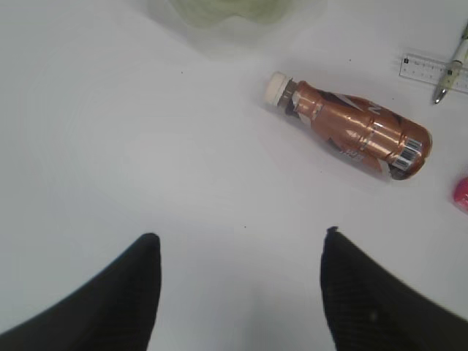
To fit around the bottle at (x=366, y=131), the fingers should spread 0.053 m.
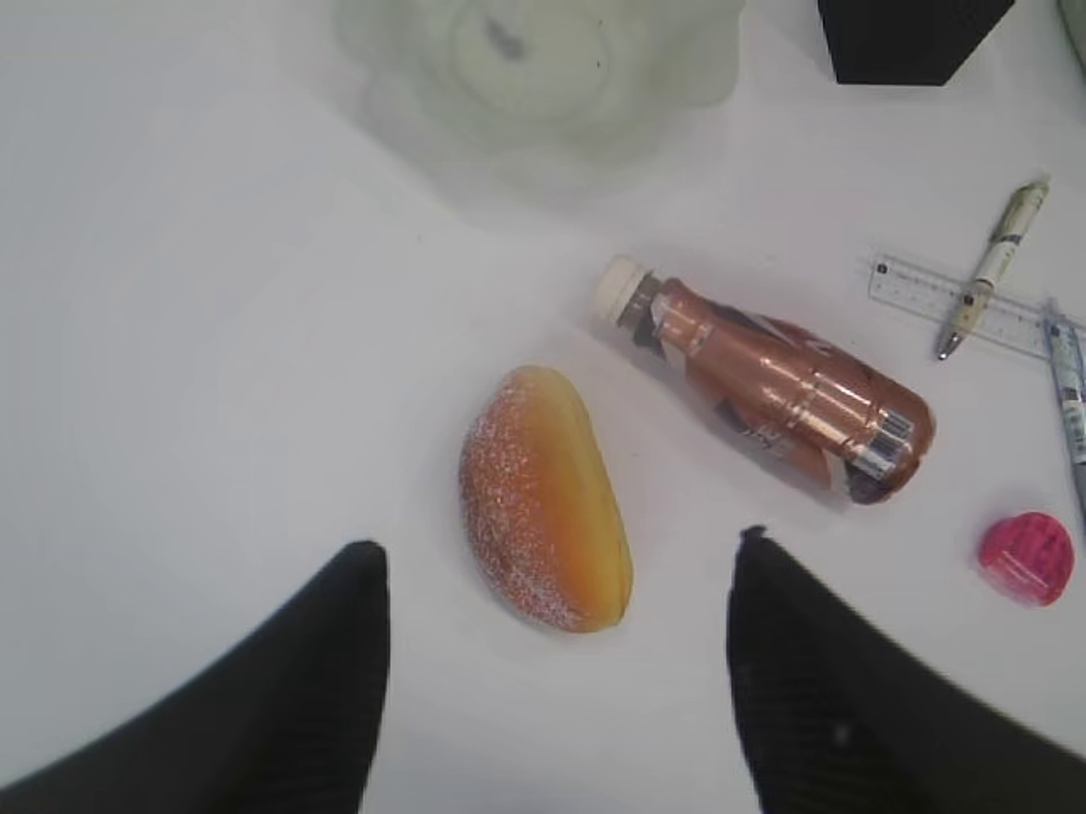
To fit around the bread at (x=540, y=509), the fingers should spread 0.061 m.
